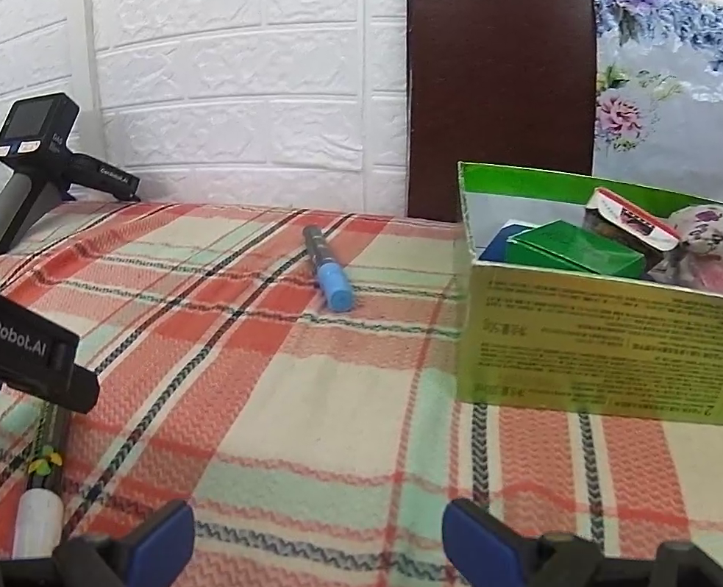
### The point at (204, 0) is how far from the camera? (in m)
0.50

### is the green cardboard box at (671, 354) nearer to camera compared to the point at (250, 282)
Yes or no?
yes

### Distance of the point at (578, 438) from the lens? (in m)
0.22

